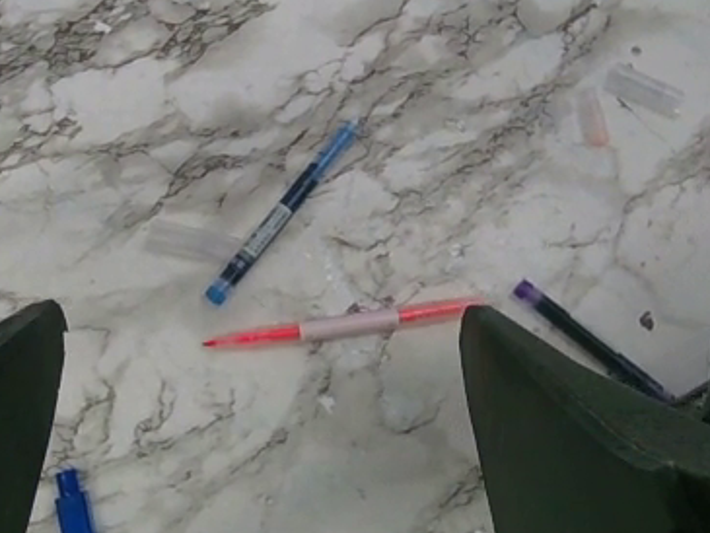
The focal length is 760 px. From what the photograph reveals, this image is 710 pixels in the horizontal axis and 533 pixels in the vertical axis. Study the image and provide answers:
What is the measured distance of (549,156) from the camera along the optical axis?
41.5cm

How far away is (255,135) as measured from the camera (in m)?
0.386

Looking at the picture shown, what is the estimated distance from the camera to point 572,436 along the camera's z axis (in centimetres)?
9.3

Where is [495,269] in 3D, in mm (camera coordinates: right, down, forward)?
(70, 1, 395)

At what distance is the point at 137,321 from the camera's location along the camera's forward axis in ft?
1.164

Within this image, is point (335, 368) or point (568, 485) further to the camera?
point (335, 368)

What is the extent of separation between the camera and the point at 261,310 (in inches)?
14.47

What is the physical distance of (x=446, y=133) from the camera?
1.334ft

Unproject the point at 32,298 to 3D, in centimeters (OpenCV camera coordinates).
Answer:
(-15.1, 1.5, 34.7)

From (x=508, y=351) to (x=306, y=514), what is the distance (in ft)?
0.840

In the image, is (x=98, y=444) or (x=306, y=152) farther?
(x=306, y=152)

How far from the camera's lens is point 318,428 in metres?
0.361

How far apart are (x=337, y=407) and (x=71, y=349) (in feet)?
0.418

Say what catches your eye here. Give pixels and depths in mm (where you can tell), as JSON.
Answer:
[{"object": "faint tube", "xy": [189, 240], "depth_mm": 356}, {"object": "clear tube", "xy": [640, 90]}, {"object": "pinkish tube", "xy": [594, 119], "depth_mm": 426}]

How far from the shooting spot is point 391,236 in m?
0.389

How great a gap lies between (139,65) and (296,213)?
0.113m

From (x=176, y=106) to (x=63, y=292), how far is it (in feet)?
0.359

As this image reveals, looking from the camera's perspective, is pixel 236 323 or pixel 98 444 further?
pixel 236 323
